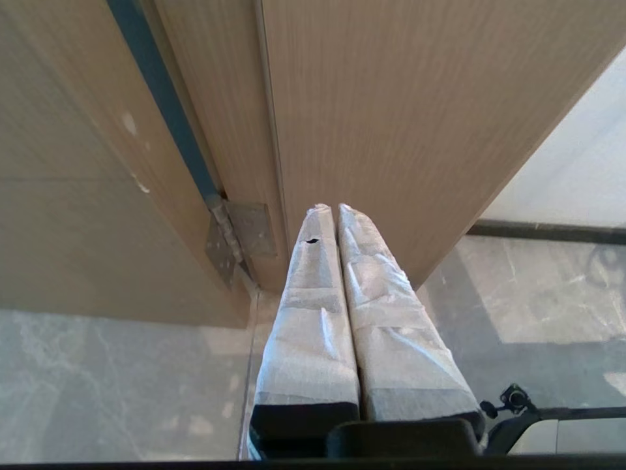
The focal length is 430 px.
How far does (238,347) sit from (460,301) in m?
0.387

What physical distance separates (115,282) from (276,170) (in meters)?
0.260

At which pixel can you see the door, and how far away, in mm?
[402,117], 282 mm

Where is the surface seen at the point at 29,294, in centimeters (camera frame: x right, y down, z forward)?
(-40.3, 8.4, 58.6)

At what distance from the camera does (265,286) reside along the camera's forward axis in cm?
70.8

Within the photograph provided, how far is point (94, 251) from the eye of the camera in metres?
0.391

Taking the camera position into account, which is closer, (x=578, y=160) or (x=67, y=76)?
(x=67, y=76)

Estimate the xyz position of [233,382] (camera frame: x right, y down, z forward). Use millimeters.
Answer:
(-127, 235, 671)

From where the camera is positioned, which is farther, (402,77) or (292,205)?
(292,205)

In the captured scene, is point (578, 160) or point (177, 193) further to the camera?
point (578, 160)

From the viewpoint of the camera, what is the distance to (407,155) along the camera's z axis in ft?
1.051

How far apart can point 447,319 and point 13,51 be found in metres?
0.701

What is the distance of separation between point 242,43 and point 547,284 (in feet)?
2.343

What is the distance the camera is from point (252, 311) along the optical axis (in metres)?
0.722

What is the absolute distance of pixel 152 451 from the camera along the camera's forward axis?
24.64 inches

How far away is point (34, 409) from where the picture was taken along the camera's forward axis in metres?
0.651

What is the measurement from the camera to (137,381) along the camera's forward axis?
0.667 metres

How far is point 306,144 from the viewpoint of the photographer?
12.46 inches
